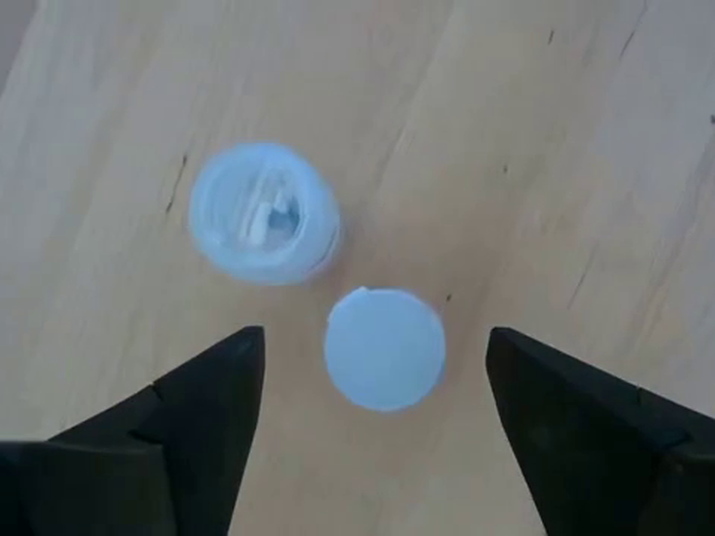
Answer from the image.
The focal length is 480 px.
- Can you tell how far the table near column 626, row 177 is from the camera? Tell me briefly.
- Roughly 163mm.
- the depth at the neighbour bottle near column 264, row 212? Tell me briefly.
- Its depth is about 109mm.
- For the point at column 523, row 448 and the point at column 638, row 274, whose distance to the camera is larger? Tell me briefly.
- The point at column 638, row 274 is further.
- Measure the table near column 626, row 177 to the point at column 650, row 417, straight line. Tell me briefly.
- They're about 119mm apart.
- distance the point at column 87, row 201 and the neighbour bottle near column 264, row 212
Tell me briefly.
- Best guess: 97mm.
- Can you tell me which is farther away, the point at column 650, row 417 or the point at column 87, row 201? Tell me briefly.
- I think the point at column 87, row 201.
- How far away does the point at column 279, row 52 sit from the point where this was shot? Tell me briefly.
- Maybe 167mm.
